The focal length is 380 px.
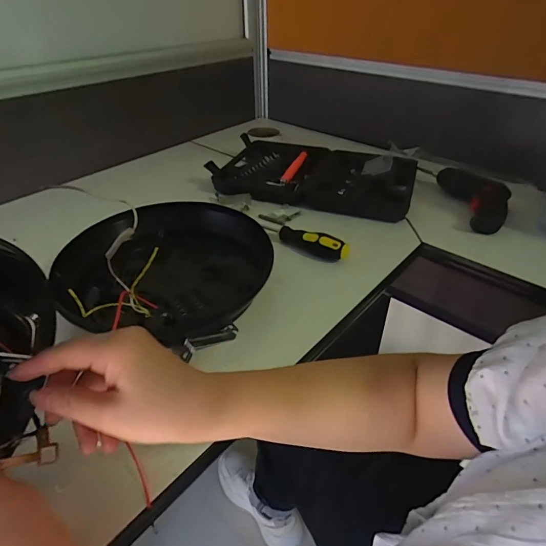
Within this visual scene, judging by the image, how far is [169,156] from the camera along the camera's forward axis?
776 mm

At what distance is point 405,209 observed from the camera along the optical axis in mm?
574

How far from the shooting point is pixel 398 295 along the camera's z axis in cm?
66.2

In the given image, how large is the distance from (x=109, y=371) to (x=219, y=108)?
34.34 inches

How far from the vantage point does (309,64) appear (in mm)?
835

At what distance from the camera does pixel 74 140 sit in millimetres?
862

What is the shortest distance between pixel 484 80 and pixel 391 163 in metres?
0.193

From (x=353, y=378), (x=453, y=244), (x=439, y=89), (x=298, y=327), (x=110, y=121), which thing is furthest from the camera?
(x=110, y=121)

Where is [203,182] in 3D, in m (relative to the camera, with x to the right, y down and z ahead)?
(-0.130, -0.169, 0.709)

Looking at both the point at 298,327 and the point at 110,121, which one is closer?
the point at 298,327

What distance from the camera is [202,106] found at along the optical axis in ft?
3.066

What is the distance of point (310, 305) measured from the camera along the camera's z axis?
18.29 inches

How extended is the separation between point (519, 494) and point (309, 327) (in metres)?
0.275

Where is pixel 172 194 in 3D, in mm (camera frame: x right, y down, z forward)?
(-183, -143, 688)

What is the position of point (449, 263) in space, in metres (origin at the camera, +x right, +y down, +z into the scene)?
(0.248, -0.014, 0.534)

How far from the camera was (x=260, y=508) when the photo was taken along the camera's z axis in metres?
0.810

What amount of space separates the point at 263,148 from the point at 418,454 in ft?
2.048

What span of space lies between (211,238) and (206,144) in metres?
0.398

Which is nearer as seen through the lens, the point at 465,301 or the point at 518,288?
the point at 518,288

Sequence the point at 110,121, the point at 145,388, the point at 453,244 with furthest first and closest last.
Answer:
the point at 110,121 → the point at 453,244 → the point at 145,388

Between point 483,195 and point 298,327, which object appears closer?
point 298,327

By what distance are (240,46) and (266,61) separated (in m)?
0.078

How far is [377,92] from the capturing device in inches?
31.74
